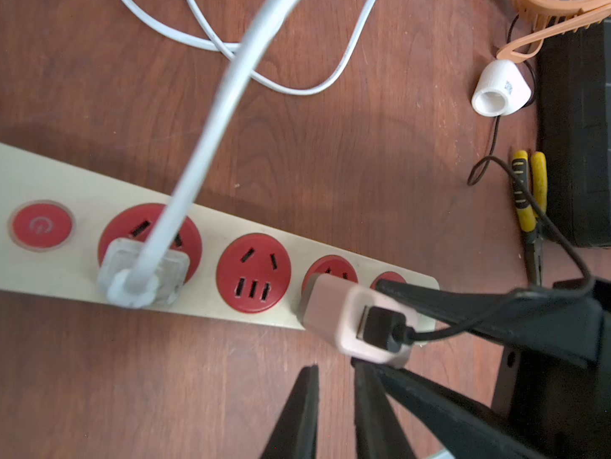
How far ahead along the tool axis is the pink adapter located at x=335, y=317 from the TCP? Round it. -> approximately 0.02 meters
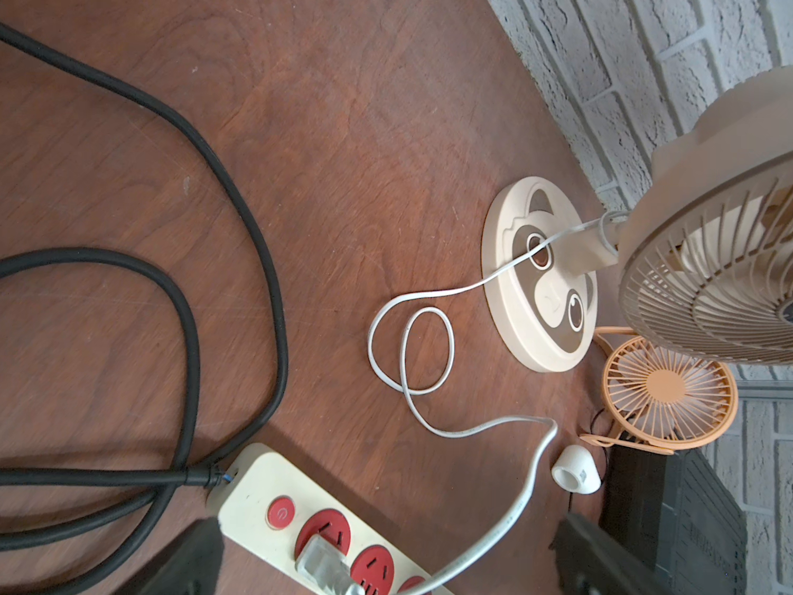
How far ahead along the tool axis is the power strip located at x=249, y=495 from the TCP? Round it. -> approximately 0.07 meters
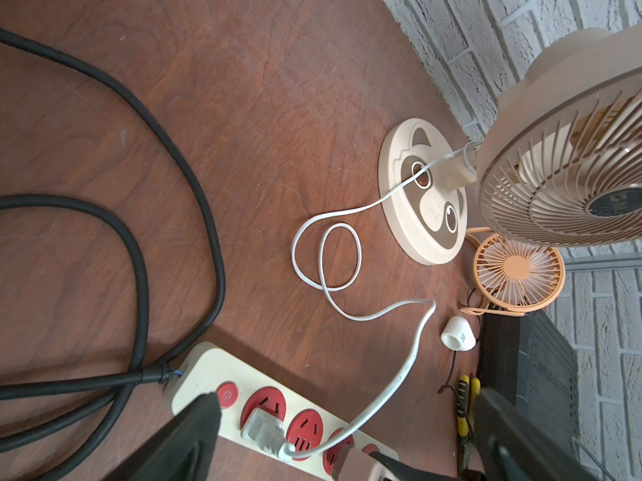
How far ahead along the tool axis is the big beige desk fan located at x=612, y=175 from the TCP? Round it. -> approximately 0.17 meters
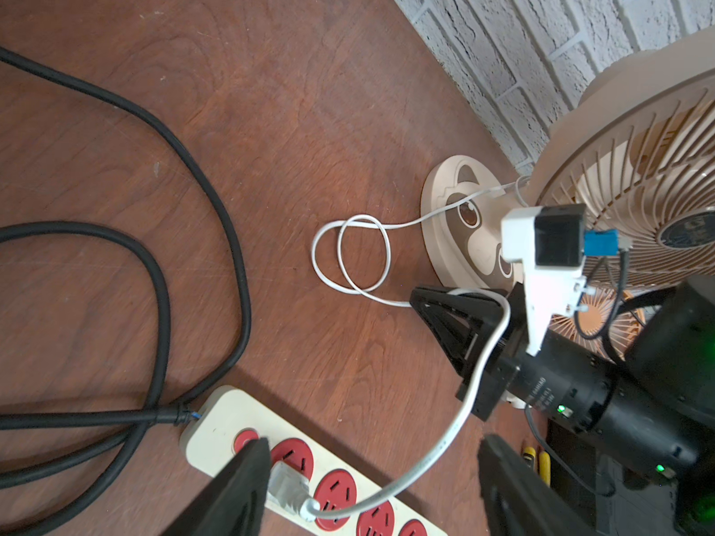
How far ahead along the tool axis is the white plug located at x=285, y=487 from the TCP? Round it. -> approximately 0.04 meters
